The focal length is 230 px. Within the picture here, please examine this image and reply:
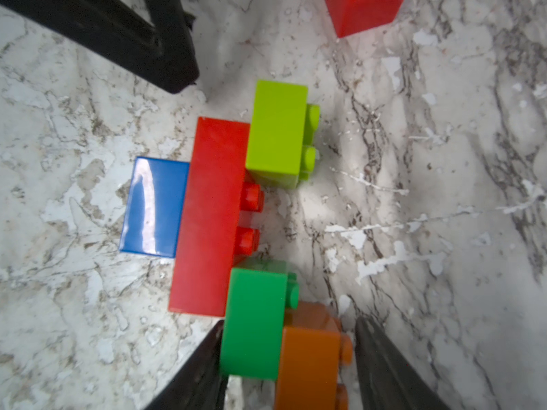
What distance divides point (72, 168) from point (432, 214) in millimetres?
176

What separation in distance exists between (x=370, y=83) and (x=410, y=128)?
0.096 feet

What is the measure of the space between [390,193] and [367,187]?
0.46 inches

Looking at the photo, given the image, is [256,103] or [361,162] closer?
[256,103]

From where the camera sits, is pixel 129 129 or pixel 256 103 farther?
pixel 129 129

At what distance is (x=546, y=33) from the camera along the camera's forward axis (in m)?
0.11

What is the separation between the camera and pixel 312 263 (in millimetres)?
107

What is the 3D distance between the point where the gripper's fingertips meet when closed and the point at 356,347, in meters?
0.03

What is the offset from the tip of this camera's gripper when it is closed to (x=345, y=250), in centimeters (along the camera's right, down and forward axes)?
(2.7, -3.0, 1.2)

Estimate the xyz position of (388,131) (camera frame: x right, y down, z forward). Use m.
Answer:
(0.058, -0.034, 0.112)

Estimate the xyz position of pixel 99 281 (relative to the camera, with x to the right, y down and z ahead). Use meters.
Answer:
(-0.079, 0.033, 0.112)

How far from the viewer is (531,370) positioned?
0.320 feet

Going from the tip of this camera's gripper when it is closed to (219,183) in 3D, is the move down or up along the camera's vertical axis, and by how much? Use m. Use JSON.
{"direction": "up", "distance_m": 0.057}

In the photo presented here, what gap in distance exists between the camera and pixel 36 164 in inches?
4.69

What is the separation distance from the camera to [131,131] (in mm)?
118

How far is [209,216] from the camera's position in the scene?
0.277ft

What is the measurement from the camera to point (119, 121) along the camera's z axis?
0.12 m

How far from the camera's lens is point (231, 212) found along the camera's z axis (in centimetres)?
8.4

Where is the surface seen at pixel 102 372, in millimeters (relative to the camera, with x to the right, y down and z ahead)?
(-75, 69, 108)

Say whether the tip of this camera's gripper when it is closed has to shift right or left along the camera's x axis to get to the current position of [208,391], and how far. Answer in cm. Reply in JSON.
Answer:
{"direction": "left", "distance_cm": 2.9}

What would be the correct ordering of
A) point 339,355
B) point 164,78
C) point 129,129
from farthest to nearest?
point 129,129
point 164,78
point 339,355

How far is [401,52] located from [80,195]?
0.570ft

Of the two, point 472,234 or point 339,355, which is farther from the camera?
point 472,234

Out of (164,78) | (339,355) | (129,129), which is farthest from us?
(129,129)

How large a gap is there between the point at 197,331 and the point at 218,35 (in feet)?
0.45

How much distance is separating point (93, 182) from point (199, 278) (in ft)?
0.26

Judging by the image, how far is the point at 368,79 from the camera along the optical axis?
0.12 meters
